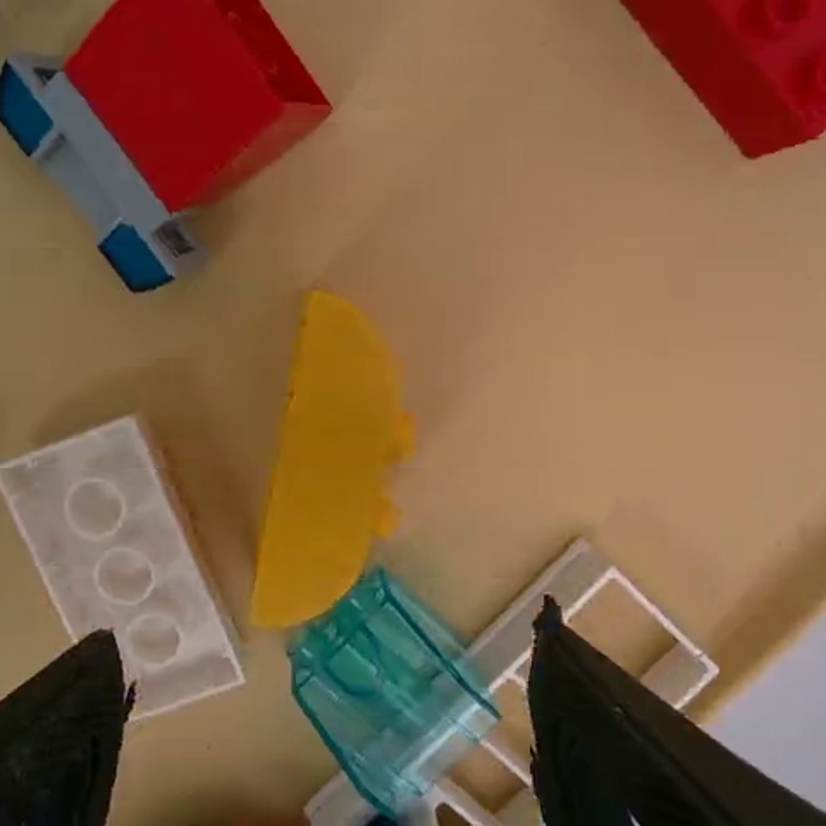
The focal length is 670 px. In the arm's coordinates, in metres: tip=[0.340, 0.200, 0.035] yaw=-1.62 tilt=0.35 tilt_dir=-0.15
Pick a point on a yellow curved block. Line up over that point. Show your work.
Yellow curved block: at (346, 425)
Going straight down, the gripper lands at: (321, 578)
Gap right in the picture ≈ 0.005 m
Gap up in the picture ≈ 0.029 m
Picture right, in the arm's axes = (cos(yaw), sin(yaw)) = (cos(-1.62), sin(-1.62)) = (-0.049, -0.999)
Picture up, in the arm's axes = (-sin(yaw), cos(yaw)) = (0.999, -0.049)
Move = gap right · picture right + gap up · picture up = 0.005 · (-0.049, -0.999) + 0.029 · (0.999, -0.049) = (0.029, -0.006) m
New position = tip + move = (0.340, 0.200) + (0.029, -0.006) = (0.369, 0.194) m
Distance to move = √(0.029² + (-0.006)²) = 0.030 m
Lined up to begin with (within 0.02 m)? 0.030 ≥ 0.02, so no
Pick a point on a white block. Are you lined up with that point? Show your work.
White block: at (90, 498)
Going straight down, the gripper lands at: (321, 578)
Gap right in the picture ≈ -0.048 m
Gap up in the picture ≈ 0.013 m
Picture right, in the arm's axes = (cos(yaw), sin(yaw)) = (cos(-1.62), sin(-1.62)) = (-0.049, -0.999)
Picture up, in the arm's axes = (-sin(yaw), cos(yaw)) = (0.999, -0.049)
Move = gap right · picture right + gap up · picture up = -0.048 · (-0.049, -0.999) + 0.013 · (0.999, -0.049) = (0.015, 0.047) m
New position = tip + move = (0.340, 0.200) + (0.015, 0.047) = (0.355, 0.247) m
Distance to move = √(0.015² + 0.047²) = 0.049 m
Lined up (within 0.02 m)? 0.049 ≥ 0.02, so no
